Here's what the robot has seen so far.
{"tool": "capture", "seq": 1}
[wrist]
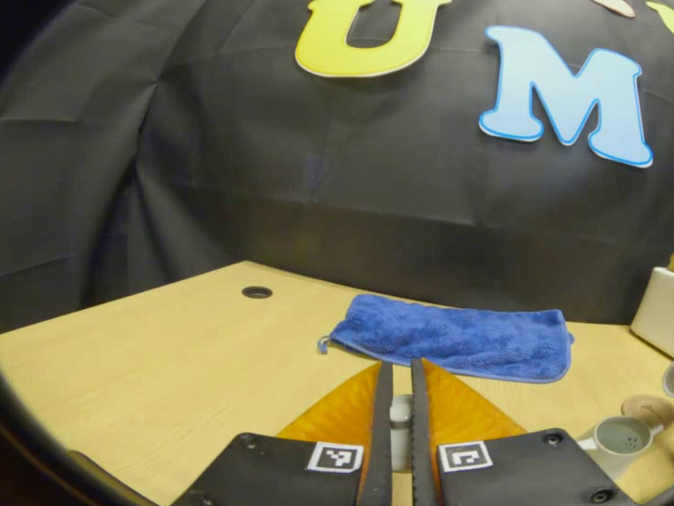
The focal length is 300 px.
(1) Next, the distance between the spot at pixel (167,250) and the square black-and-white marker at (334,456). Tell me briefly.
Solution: About 84.3 cm, straight-line.
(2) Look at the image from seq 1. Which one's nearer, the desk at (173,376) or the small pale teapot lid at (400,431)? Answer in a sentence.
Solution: The small pale teapot lid is closest.
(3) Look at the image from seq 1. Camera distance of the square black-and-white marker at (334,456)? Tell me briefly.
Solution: 6.2 cm from the camera.
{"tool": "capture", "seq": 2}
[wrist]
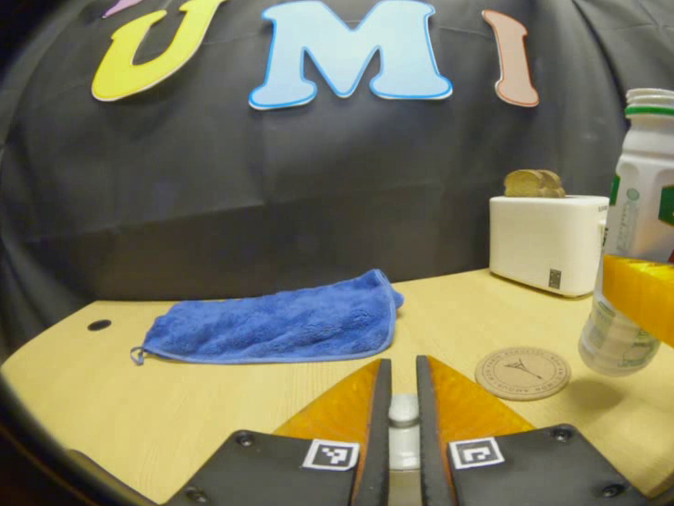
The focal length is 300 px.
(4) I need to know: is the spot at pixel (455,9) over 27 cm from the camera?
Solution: Yes.
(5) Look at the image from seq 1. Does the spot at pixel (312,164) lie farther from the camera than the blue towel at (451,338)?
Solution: Yes.
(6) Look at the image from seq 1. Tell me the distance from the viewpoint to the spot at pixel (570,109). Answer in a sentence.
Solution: I'd estimate 37.9 cm.
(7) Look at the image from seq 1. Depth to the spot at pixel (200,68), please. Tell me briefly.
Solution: Roughly 63.1 cm.
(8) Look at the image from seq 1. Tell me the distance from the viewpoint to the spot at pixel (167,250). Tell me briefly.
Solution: About 74.9 cm.
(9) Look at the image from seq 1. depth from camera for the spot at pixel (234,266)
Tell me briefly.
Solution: 69.9 cm from the camera.
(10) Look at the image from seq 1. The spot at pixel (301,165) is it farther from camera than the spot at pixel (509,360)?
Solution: Yes.
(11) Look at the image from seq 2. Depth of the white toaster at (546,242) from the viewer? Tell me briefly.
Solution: 36.9 cm from the camera.
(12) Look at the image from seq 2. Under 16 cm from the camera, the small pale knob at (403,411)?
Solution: Yes.
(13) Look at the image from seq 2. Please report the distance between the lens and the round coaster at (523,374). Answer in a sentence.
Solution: It's roughly 22.6 cm from the lens.
